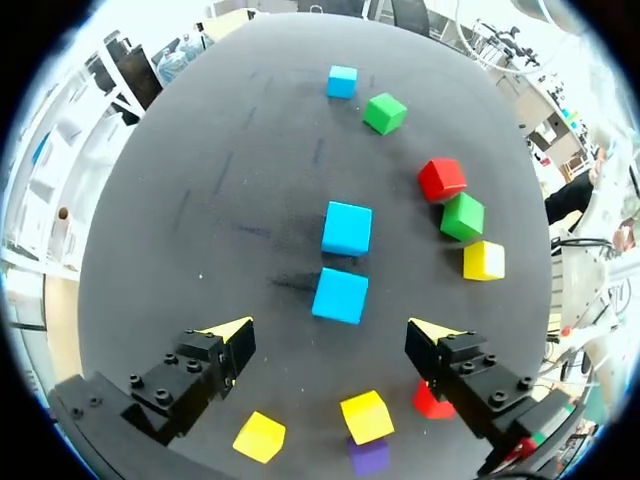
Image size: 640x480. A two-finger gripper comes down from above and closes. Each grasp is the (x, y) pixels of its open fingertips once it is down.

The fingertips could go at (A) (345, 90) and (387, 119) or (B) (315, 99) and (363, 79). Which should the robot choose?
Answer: B

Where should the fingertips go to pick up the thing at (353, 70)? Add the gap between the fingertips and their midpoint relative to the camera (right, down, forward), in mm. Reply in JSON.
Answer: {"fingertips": [[319, 84], [362, 91]], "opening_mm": 52, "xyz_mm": [14, -188, 201]}

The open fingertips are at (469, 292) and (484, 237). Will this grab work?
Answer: Yes

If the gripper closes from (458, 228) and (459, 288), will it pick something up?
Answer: No

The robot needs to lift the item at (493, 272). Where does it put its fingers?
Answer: [[477, 236], [479, 293]]

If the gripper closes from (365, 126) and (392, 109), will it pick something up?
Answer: Yes

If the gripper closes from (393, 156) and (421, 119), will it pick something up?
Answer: No

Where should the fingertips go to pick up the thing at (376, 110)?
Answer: [[354, 112], [405, 133]]

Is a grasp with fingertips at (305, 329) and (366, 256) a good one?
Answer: No

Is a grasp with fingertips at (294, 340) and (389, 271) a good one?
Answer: Yes

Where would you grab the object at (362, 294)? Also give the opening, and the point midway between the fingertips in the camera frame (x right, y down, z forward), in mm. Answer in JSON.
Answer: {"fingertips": [[300, 286], [370, 303]], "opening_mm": 53, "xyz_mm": [5, 37, 150]}

